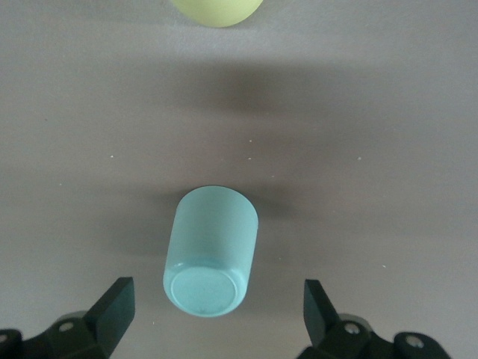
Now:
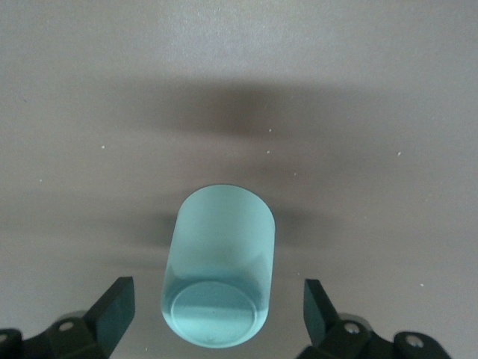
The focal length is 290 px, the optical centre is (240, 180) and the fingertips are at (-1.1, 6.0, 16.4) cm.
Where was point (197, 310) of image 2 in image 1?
[191, 288]
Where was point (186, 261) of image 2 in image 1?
[182, 251]
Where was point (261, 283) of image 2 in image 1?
[242, 267]
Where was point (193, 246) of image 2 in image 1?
[187, 240]
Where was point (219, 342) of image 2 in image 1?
[209, 312]
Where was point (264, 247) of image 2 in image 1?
[248, 239]
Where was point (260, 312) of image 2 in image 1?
[240, 289]
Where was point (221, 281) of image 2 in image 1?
[210, 266]
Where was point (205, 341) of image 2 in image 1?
[198, 311]
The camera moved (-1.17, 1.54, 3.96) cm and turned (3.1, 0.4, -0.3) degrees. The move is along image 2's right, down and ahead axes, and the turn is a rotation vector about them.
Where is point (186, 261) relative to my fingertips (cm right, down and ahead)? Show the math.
Match in image 1: (182, 251)
Lens distortion: small
Corrected for the turn = (182, 251) rotated by (-3.1, -0.4, 0.3) degrees = (179, 268)
Parallax in x = 179 − 186 = -7 px, too small to triangulate
Depth by eye ≈ 14.9 cm
Right of the camera = (x − centre x) × depth ÷ focal length = (186 − 240) × 14.9 ÷ 290 = -2.8 cm
Down from the camera = (y − centre y) × depth ÷ focal length = (261 − 180) × 14.9 ÷ 290 = 4.2 cm
Offset = (right, down, depth) − fingertips = (-2.8, 4.2, 14.9) − (-1.1, 6.0, 16.4) = (-1.7, -1.8, -1.5) cm
Between the fingers? no
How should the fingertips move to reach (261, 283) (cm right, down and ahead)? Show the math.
Match in image 1: (242, 267)
Lens distortion: small
Corrected for the turn = (242, 267) rotated by (-3.1, -0.4, 0.3) degrees = (239, 284)
Parallax in x = 239 − 261 = -22 px
Pixels from centre = 239 − 240 = -1 px
Depth = (focal length × move right − pixels from centre × move ahead) ÷ parallax = (290 × (-1.17) − (-1) × 3.96) ÷ (-22) = (-339.3 − (-3.96)) ÷ (-22) = -335.34 ÷ (-22) = 15.2 cm
Right of the camera = (x − centre x) × depth ÷ focal length = (261 − 240) × 15.2 ÷ 290 = 1.1 cm
Down from the camera = (y − centre y) × depth ÷ focal length = (283 − 180) × 15.2 ÷ 290 = 5.4 cm
Offset = (right, down, depth) − fingertips = (1.1, 5.4, 15.2) − (-1.1, 6.0, 16.4) = (2.2, -0.6, -1.2) cm
Between the fingers? maybe
